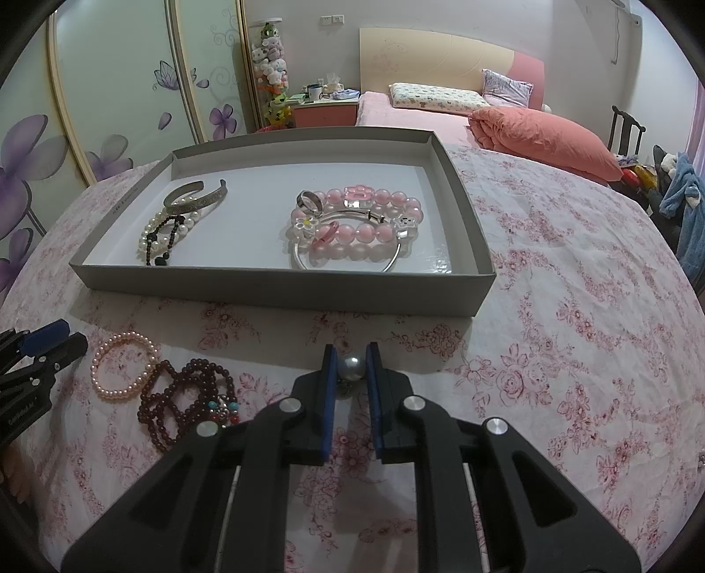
### Judge whether the surface at (227, 118) lies more than 26 inches away from the camera. Answer yes or no.
Yes.

### Judge whether the surface at (320, 308) lies more than 9 inches away from the camera. Answer yes or no.
No.

### Judge whether the surface at (259, 388) lies more than 1.9 inches away from the camera. Answer yes or no.
Yes.

### Judge whether the surface at (187, 285) lies more than 10 inches away from the camera. Answer yes or no.
No.

### Judge whether the surface at (314, 217) lies more than 11 inches away from the camera. Answer yes or no.
No.

### Judge whether the surface at (155, 289) lies more than 3 inches away from the camera. Answer yes or no.
Yes.

### Tell me how far it is between the surface at (301, 162) and the surface at (314, 217). (Unit: inches)
4.7 inches.

### what is distance of the surface at (301, 162) to the camera
(Unit: inches)
10.3 inches.

